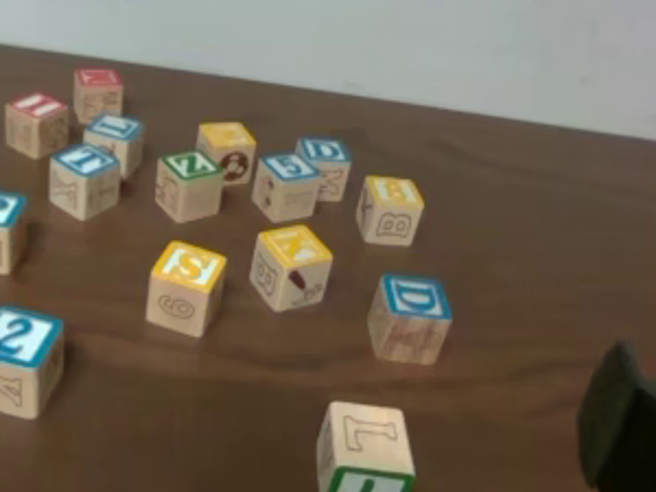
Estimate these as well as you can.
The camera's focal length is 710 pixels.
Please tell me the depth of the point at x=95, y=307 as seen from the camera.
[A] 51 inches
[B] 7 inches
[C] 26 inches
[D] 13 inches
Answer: D
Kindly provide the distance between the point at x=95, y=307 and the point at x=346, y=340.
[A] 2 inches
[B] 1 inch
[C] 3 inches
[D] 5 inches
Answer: D
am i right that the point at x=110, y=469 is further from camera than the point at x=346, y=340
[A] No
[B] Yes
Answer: A
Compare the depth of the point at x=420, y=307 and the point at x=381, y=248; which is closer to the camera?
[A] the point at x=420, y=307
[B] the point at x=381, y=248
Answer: A
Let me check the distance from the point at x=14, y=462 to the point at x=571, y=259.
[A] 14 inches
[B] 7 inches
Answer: A
